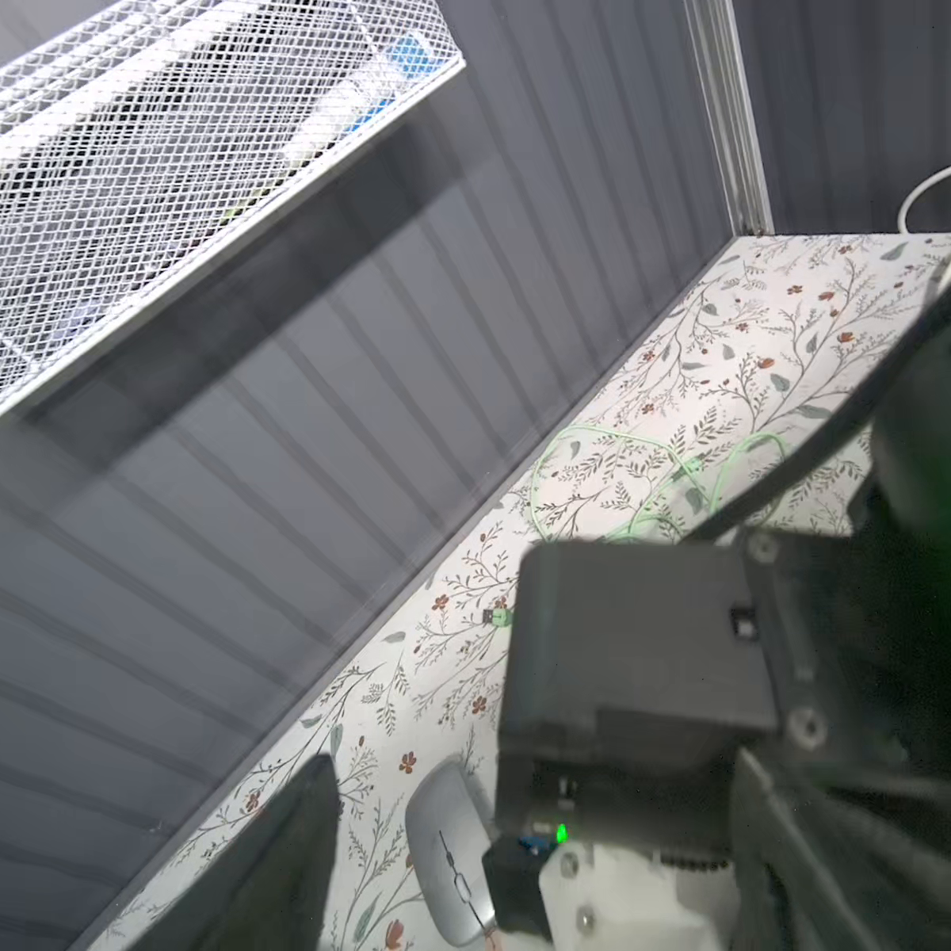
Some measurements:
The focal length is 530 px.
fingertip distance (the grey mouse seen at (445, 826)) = 33.7 centimetres
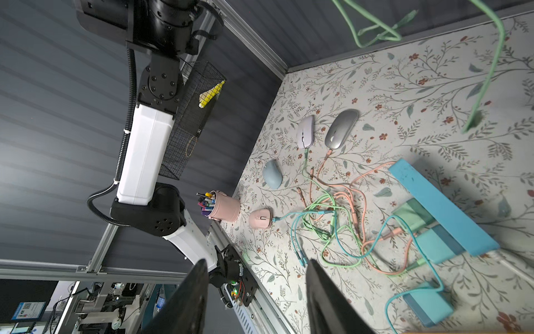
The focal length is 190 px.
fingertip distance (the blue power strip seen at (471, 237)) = 32.6 centimetres
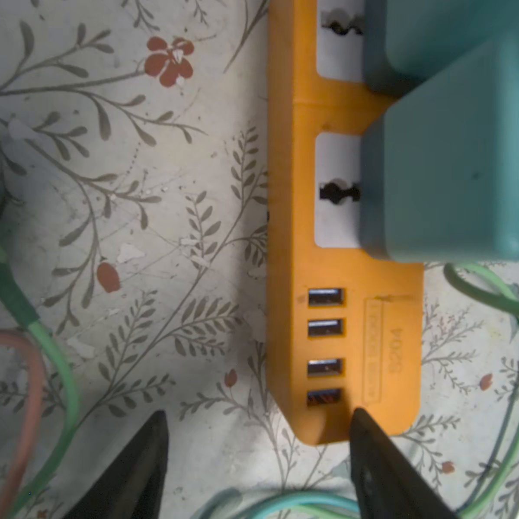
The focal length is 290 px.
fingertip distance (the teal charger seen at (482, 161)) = 9.0 centimetres
